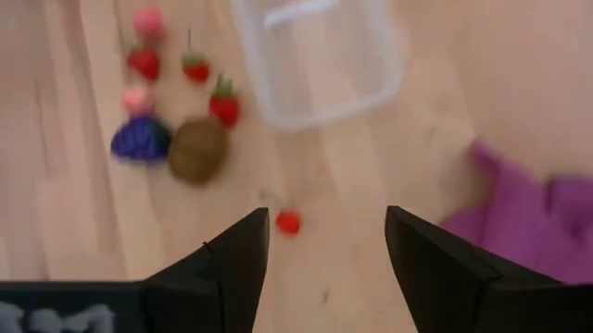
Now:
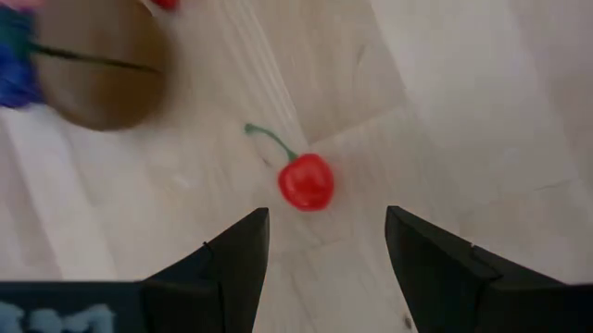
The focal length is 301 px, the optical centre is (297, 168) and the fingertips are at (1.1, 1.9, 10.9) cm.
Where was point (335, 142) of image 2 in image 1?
[303, 205]
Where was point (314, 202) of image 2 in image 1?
[292, 231]
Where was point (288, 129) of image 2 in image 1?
[280, 196]
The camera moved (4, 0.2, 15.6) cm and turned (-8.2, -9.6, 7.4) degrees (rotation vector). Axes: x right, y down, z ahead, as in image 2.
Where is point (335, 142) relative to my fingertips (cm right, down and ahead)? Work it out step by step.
Same point in image 1: (303, 205)
Lens distortion: small
Without the rotation = (303, 205) rotated by (8.2, 9.6, -7.4) degrees = (356, 158)
Parallax in x = 356 − 335 = 21 px
Pixels from centre = 356 − 297 = 59 px
Depth = (focal length × move right − pixels from centre × move ahead) ÷ parallax = (301 × 4 − 59 × 15.6) ÷ 21 = (1204 − 920.4) ÷ 21 = 283.6 ÷ 21 = 13.5 cm
Right of the camera = (x − centre x) × depth ÷ focal length = (335 − 297) × 13.5 ÷ 301 = 1.7 cm
Down from the camera = (y − centre y) × depth ÷ focal length = (142 − 168) × 13.5 ÷ 301 = -1.2 cm
From the fingertips = (right, down, depth) − fingertips = (1.7, -1.2, 13.5) − (1.1, 1.9, 10.9) = (0.6, -3.1, 2.6) cm
Would closing now pinch that exact spot? no
